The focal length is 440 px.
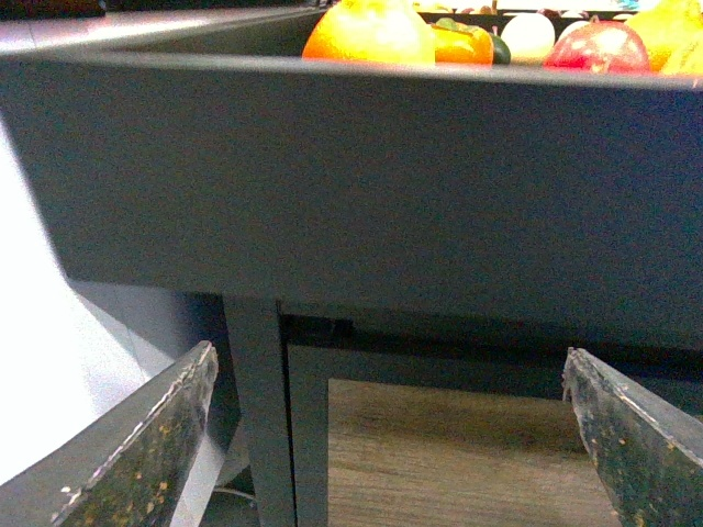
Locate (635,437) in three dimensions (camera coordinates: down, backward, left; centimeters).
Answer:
(3.0, -7.8, -5.1)

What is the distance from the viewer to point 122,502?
0.07m

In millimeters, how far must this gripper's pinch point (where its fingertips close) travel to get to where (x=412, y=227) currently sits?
87

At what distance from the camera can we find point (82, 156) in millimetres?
173

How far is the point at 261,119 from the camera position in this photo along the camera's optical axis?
15.9cm

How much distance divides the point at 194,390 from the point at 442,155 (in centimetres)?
11.9

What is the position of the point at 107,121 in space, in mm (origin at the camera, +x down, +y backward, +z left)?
(-56, -164, 92)

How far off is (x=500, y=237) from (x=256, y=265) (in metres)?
0.10

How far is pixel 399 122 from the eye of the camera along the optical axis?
157 millimetres

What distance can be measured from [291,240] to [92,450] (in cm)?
12.8

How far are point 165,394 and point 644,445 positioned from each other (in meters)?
0.09

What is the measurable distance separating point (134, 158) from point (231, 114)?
0.149ft

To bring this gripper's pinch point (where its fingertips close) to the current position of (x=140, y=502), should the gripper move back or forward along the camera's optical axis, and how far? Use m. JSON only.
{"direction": "back", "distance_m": 0.030}

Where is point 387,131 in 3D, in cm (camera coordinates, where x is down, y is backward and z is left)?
(-5.0, -15.9, -1.3)

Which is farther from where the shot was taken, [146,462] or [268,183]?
[268,183]

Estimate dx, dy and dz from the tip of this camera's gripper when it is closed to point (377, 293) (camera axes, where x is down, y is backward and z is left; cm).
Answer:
(-1.0, -9.5, -0.3)

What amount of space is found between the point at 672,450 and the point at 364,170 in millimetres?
127

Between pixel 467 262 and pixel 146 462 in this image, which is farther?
pixel 467 262

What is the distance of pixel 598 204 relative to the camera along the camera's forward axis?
166 mm

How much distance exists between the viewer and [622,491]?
8.1cm

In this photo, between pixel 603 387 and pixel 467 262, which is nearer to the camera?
pixel 603 387

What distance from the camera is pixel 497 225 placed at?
0.17m

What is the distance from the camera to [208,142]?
0.17 metres

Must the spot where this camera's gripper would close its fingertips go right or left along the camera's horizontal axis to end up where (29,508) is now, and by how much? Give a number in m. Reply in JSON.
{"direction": "left", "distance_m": 0.051}

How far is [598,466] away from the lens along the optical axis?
88mm
